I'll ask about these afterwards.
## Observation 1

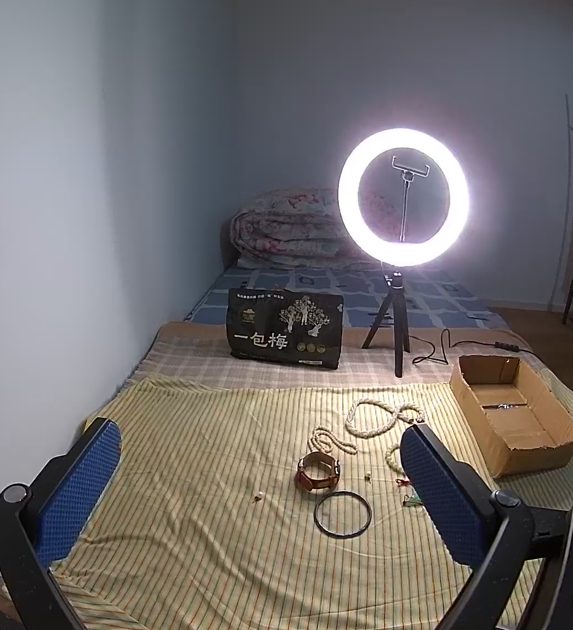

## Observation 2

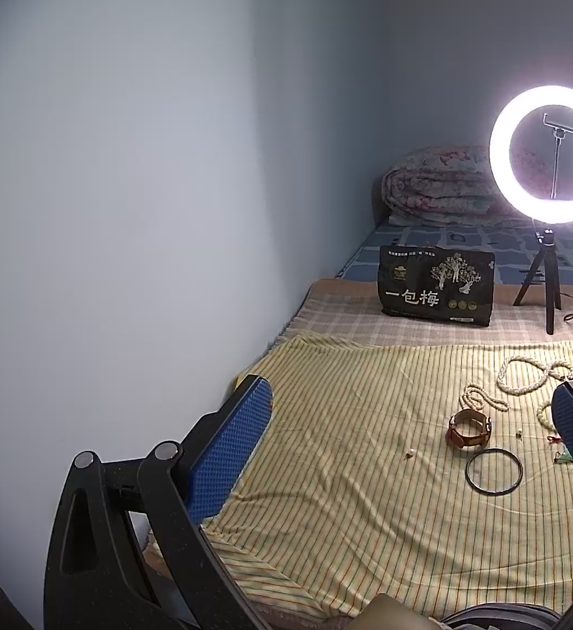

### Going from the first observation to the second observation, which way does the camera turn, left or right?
left

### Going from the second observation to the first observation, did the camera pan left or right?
right

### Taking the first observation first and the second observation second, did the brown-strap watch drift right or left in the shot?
right

